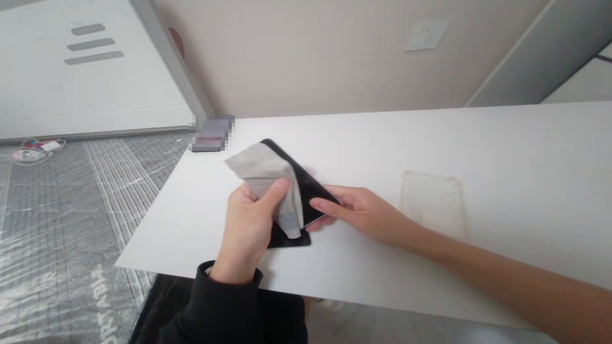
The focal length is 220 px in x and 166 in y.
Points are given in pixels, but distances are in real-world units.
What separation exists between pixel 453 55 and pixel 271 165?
0.879 metres

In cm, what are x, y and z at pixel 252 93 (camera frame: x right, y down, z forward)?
(-18.9, -37.7, 72.8)

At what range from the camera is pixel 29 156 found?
2.207ft

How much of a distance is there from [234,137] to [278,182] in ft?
1.071

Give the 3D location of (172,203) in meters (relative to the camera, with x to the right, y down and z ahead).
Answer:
(-0.238, 0.077, 0.352)

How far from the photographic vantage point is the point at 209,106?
0.749 meters

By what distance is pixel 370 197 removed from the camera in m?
0.276

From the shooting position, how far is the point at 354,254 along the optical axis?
0.305 metres

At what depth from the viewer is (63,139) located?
76.5 centimetres

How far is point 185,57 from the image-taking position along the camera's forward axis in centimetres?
61.2

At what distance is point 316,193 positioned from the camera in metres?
0.277

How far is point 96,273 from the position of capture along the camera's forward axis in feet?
1.371

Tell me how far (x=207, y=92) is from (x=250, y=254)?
745mm

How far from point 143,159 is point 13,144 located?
840 millimetres

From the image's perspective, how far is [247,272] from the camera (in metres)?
0.233

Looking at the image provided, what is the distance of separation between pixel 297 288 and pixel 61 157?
3.681 ft

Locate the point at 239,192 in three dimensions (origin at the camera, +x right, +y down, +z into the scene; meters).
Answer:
(-0.081, 0.034, 0.257)

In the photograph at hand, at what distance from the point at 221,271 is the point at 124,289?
1.263 feet
